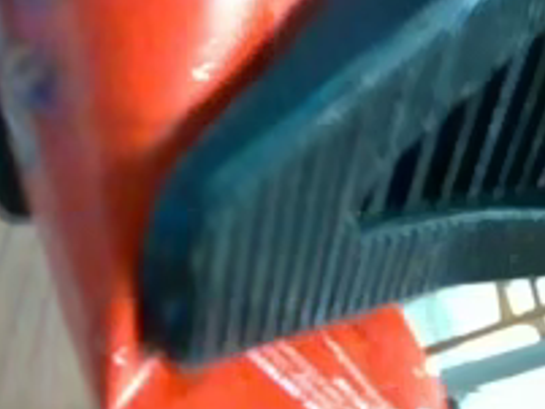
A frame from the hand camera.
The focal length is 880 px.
> Find the depth of the point at column 427, row 223. (in cm) Tell me briefly.
Somewhere near 7.1 cm.
> Depth of the point at column 505, row 247 from the viewer? (in cm) Tell me briefly.
Maybe 8.1 cm.
> How far back from the lens is the point at column 334, row 261? (in cm) Tell me briefly.
About 6.4 cm.
> Depth to the point at column 177, row 350, please. (in cm) Tell me briefly.
Its depth is about 5.8 cm.
> Could you estimate how far the point at column 367, row 299 is from the camera? (in cm) Tell me briefly.
Depth: 7.0 cm.
> please estimate depth for the point at column 519, row 147
(in cm) Tell me briefly.
Maybe 7.9 cm.
> What's the distance from my viewpoint to the point at column 272, row 226? (in cm) Tell me briefly.
Its depth is about 5.7 cm.
> Give an estimate of the distance between the point at column 427, row 223 and the point at column 367, row 299. (in cm) Tell me briefly.
My estimate is 0.8 cm.
